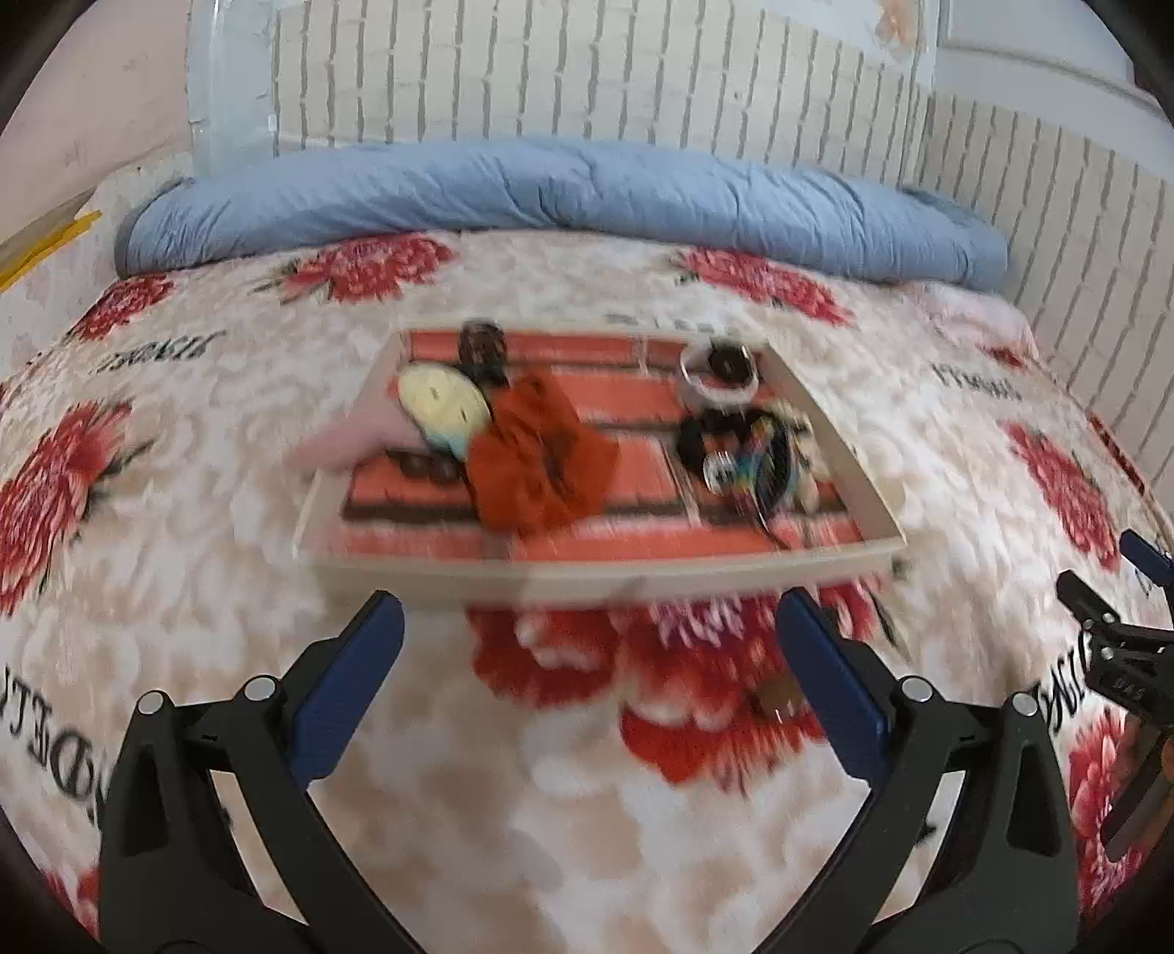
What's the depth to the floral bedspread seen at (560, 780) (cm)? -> 15.2
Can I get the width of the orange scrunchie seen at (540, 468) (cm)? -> 7.5
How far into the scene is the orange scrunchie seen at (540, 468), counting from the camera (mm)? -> 231
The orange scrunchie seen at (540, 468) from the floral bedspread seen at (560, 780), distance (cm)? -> 14.9
